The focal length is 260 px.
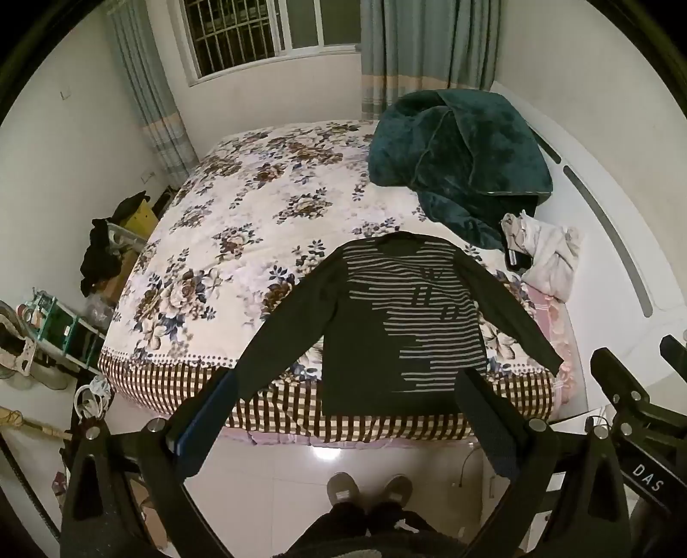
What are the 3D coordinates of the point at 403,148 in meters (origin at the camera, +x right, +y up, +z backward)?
(0.248, 0.615, -1.007)

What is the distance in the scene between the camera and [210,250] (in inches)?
37.88

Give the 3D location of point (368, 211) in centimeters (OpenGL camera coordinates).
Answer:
(8.7, 31.6, -103.3)

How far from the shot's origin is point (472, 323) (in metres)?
0.740

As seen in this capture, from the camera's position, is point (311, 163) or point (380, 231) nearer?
point (380, 231)

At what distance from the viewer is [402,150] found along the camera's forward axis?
1006 millimetres

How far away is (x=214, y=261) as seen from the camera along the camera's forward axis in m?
0.928

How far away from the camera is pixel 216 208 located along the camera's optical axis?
3.630 feet

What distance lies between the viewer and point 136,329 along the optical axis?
772 mm

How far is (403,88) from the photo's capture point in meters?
1.389

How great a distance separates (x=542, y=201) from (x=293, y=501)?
1.715 m

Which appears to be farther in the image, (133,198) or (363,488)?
(133,198)

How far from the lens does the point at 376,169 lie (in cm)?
107.1

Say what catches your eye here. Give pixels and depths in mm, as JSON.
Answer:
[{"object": "teal blanket", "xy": [464, 155], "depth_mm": 945}, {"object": "dark striped sweater", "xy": [387, 326], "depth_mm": 750}, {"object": "floral bed", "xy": [241, 223], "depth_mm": 1032}]

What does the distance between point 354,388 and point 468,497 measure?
0.817 metres

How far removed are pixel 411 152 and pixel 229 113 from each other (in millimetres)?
1497

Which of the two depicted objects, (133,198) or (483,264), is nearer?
(483,264)

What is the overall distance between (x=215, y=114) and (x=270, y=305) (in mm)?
1757
